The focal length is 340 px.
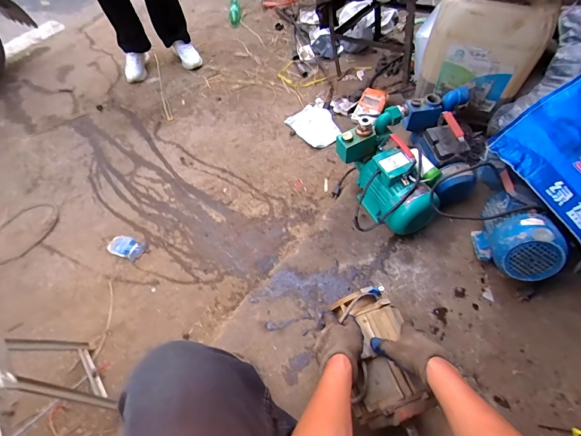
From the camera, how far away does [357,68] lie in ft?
5.43

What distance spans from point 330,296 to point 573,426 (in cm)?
54.5

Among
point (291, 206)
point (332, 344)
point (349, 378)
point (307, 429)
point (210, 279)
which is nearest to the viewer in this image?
point (307, 429)

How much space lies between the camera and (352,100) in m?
1.44

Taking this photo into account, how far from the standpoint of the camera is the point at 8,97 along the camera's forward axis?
67.57 inches

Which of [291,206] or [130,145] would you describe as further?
[130,145]

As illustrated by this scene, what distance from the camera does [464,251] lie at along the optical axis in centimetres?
87.7

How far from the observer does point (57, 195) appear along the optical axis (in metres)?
1.35

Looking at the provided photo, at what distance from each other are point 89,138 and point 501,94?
1613 millimetres

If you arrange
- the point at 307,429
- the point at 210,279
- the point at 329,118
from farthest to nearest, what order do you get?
the point at 329,118 > the point at 210,279 > the point at 307,429

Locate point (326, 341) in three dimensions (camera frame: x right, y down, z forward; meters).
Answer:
(0.065, 0.219, 0.603)

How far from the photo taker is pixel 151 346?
95.5 cm

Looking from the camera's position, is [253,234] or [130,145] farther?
[130,145]

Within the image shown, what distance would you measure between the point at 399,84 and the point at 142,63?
1.30 metres

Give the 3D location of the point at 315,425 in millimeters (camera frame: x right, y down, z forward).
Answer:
(30, 248, 404)

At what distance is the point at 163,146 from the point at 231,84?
0.48 meters

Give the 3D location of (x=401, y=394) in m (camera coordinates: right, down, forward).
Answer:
(0.194, 0.309, 0.588)

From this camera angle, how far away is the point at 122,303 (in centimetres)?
103.5

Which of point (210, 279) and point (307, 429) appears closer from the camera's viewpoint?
point (307, 429)

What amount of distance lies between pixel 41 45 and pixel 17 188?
114.3cm

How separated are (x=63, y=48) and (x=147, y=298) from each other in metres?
1.78

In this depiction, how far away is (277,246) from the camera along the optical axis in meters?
1.07

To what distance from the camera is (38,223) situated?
1276mm
